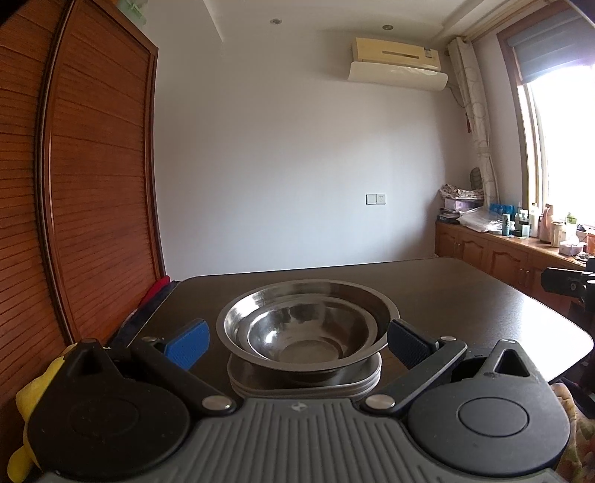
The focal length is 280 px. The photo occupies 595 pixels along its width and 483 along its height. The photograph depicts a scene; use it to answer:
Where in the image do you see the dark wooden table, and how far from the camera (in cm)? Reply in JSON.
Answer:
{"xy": [465, 298], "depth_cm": 39.5}

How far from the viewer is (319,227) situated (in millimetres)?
2149

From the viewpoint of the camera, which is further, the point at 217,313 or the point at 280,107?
the point at 280,107

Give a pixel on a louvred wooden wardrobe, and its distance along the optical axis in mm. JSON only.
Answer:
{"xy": [86, 193], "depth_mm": 681}

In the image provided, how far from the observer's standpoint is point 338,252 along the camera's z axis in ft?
7.214

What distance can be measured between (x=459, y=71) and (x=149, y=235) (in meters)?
2.505

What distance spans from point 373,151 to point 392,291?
1.851m

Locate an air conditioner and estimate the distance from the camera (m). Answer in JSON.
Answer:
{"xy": [396, 67], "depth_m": 1.646}

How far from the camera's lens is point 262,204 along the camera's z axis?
6.891 feet

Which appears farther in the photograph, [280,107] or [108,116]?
[280,107]

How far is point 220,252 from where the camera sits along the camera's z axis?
2.181 meters

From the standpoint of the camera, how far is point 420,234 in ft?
7.108

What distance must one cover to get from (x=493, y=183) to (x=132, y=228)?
231.3 cm

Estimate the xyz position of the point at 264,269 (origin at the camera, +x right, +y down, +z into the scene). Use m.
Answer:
(-0.291, 0.098, 2.220)

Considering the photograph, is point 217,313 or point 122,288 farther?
point 122,288

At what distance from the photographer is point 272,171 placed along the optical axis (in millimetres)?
2042

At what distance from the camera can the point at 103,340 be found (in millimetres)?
739

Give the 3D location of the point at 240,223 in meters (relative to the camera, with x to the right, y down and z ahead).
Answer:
(-0.468, -0.267, 2.130)

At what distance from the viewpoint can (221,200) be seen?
208.4 cm

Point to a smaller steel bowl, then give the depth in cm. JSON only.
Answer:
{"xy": [297, 334], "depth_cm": 25.5}

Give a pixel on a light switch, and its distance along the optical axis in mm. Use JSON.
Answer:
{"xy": [372, 200], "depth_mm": 2103}

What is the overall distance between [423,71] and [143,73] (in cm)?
194.6

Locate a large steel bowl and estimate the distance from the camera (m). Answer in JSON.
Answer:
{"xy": [261, 301], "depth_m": 0.260}
